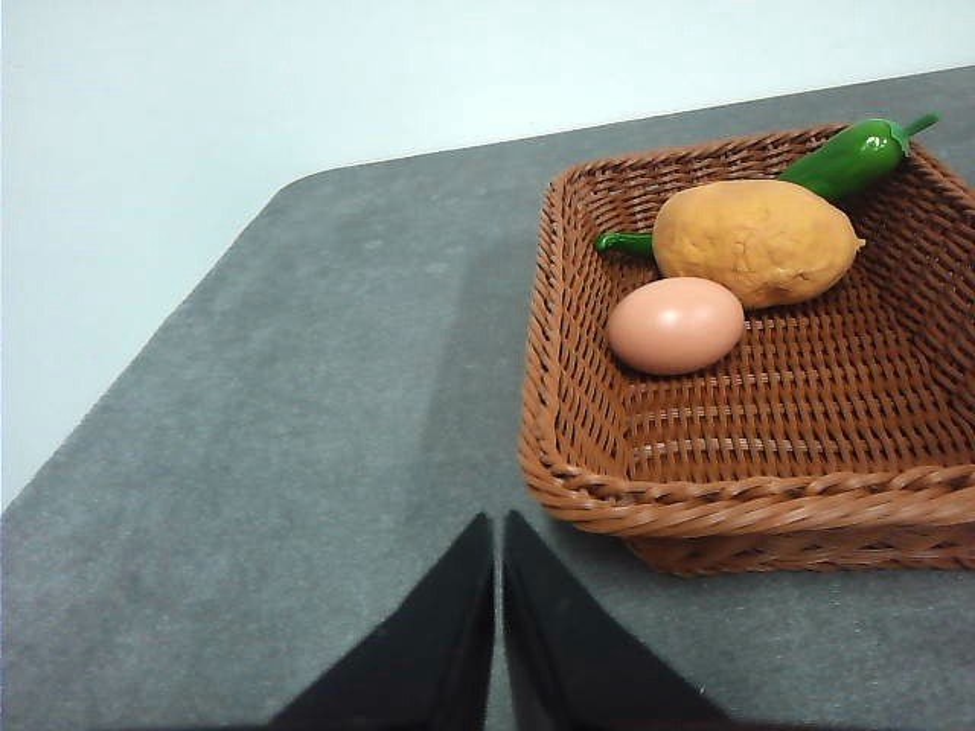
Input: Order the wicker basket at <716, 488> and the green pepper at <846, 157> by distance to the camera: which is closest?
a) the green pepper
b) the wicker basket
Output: b) the wicker basket
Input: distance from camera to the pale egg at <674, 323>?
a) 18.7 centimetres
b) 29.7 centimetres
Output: b) 29.7 centimetres
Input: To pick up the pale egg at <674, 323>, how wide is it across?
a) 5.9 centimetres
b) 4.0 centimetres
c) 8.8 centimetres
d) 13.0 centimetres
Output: a) 5.9 centimetres
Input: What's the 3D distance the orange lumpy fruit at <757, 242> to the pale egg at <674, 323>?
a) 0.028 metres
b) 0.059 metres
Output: b) 0.059 metres
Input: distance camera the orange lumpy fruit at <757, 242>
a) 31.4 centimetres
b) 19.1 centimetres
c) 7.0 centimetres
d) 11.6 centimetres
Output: a) 31.4 centimetres
